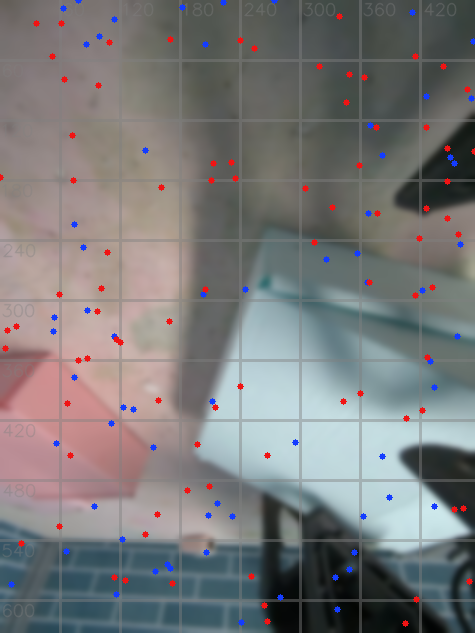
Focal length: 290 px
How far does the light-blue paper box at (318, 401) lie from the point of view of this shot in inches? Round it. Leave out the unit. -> 5
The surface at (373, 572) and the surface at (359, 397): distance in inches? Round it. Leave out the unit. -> 5
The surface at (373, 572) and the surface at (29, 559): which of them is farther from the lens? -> surface at (29, 559)
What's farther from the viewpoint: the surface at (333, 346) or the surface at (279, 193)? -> surface at (279, 193)
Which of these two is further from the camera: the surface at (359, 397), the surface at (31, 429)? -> surface at (31, 429)
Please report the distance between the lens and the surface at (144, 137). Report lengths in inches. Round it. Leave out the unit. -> 4
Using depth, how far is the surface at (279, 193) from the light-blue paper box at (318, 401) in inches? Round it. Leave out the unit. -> 3
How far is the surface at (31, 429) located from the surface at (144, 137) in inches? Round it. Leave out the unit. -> 7
